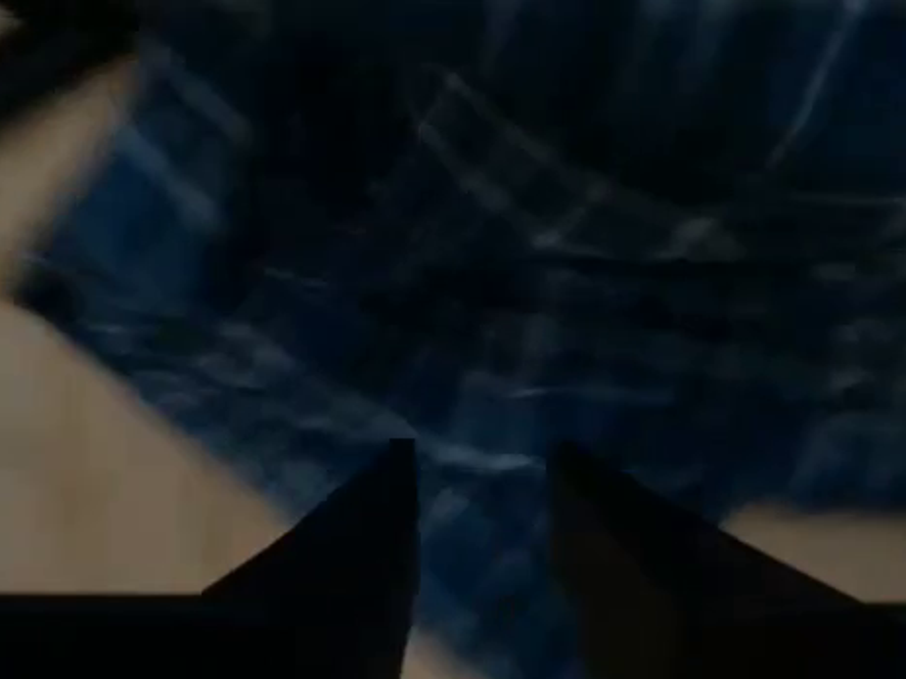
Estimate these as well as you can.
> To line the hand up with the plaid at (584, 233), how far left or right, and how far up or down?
right: 4.9 centimeters and up: 1.6 centimeters
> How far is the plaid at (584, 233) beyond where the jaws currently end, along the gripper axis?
13.6 centimeters
